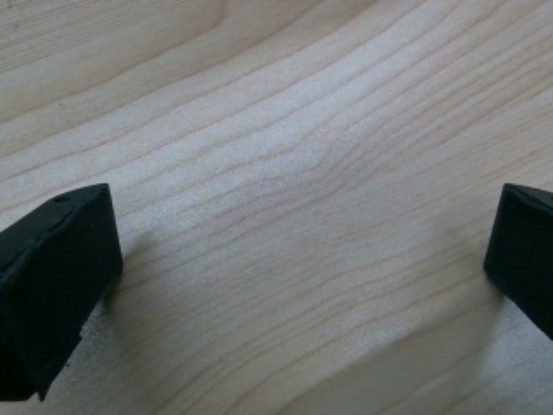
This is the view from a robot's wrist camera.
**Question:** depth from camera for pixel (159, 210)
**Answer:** 0.104 metres.

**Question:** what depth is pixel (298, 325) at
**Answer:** 0.092 metres.

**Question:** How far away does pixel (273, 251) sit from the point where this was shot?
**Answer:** 0.099 metres.

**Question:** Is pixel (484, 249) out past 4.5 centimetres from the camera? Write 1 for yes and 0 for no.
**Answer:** 1

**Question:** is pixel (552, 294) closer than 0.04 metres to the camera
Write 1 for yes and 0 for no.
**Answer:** 0

